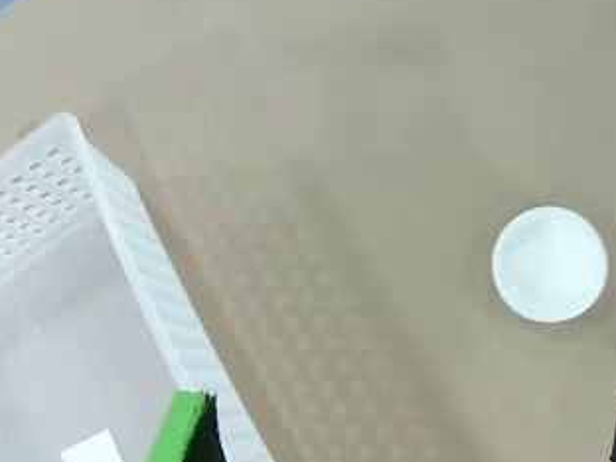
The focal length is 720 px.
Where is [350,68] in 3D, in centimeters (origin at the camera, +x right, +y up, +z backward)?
(2.1, 8.3, -35.9)

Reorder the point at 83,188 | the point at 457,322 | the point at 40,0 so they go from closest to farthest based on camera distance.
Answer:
the point at 457,322, the point at 83,188, the point at 40,0

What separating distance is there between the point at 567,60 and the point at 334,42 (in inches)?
4.74

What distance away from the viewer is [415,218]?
0.338 m

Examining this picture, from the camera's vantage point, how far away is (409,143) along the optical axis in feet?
1.131

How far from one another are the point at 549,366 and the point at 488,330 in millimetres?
33

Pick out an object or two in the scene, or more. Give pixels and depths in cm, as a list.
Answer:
- small round white cap [549, 261]: 31.1 cm

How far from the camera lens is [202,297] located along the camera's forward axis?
35.7 centimetres

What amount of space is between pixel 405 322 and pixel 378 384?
0.104ft

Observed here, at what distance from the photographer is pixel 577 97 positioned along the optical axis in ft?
1.077

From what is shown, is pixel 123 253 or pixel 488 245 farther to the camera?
pixel 488 245

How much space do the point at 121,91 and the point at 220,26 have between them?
0.217ft

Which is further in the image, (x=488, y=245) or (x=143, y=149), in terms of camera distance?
(x=143, y=149)

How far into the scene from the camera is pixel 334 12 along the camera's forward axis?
1.204ft

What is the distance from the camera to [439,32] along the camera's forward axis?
351 mm

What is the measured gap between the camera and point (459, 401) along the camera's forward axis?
0.318 m

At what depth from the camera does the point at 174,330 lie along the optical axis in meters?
0.319

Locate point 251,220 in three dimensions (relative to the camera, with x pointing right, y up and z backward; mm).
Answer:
(-28, 5, -357)
